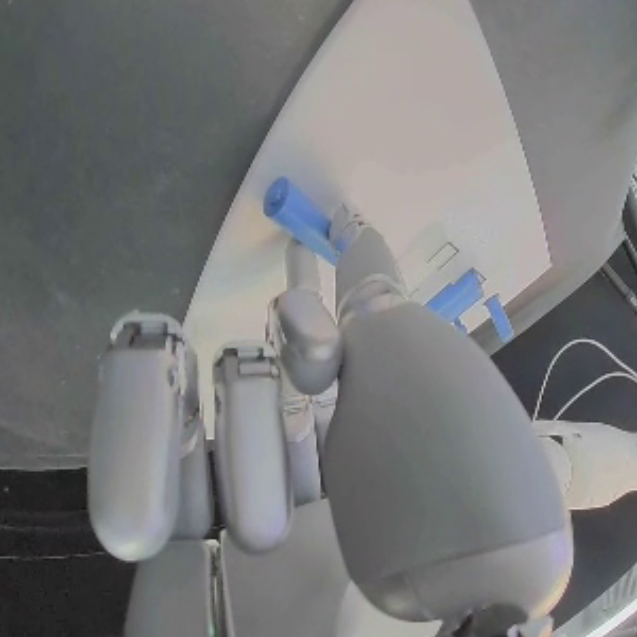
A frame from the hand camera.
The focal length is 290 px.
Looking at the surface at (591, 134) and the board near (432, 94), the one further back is the surface at (591, 134).
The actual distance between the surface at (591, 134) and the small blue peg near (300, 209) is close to twenty-two centimetres.
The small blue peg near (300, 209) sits eleven centimetres from the camera.
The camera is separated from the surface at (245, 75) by eight centimetres.
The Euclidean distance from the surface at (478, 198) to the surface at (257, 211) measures thirteen centimetres.
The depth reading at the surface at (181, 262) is thirteen centimetres.
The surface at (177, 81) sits seven centimetres from the camera.
